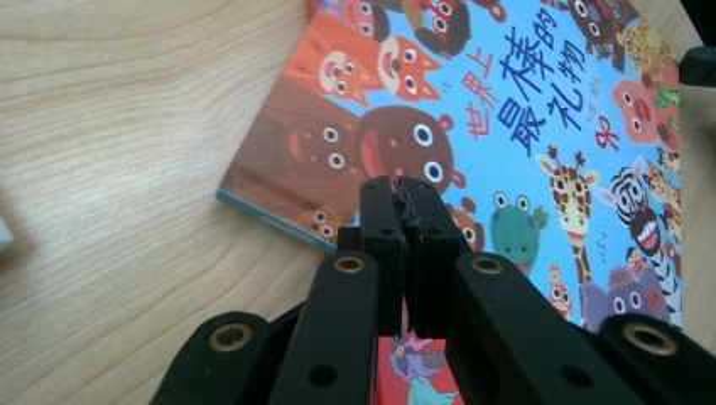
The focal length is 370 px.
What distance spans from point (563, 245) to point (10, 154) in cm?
22.7

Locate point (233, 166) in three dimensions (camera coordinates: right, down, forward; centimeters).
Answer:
(-4.3, -1.3, 12.8)

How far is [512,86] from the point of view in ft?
0.65

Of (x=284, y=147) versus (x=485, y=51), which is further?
(x=485, y=51)

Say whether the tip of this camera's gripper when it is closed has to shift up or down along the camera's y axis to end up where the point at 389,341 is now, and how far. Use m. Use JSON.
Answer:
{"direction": "down", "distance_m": 0.050}

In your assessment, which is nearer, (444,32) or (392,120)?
(392,120)

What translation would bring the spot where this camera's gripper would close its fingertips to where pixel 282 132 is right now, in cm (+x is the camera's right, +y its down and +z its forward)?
(-3.6, -2.6, 1.6)

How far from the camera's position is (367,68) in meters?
0.16

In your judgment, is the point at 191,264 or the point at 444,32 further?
the point at 444,32

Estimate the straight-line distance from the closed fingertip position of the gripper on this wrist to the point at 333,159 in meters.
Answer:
0.04

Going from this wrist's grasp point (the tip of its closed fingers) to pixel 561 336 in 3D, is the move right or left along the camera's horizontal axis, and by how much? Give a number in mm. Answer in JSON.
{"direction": "right", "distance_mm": 20}

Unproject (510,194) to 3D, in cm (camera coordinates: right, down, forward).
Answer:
(7.5, -0.4, 18.0)

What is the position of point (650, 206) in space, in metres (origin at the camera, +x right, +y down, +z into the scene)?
(0.186, 0.003, 0.230)

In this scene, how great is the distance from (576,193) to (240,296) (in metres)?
0.18

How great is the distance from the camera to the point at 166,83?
0.434 ft

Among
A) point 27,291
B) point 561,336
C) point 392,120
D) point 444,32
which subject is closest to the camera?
point 561,336

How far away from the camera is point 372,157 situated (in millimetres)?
147

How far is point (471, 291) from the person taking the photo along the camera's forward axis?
0.213 ft

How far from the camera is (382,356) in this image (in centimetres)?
13.4

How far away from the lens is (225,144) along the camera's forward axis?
0.450ft

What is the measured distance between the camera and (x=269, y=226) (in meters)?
0.14

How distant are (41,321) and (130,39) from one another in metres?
0.10

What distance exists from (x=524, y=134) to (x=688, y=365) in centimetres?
16.0

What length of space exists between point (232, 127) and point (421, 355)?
11.4 cm

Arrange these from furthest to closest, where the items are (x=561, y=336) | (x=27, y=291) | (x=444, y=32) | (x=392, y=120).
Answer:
1. (x=444, y=32)
2. (x=392, y=120)
3. (x=27, y=291)
4. (x=561, y=336)

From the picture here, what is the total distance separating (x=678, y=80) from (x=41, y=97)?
39.7 centimetres

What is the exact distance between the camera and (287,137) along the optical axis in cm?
12.8
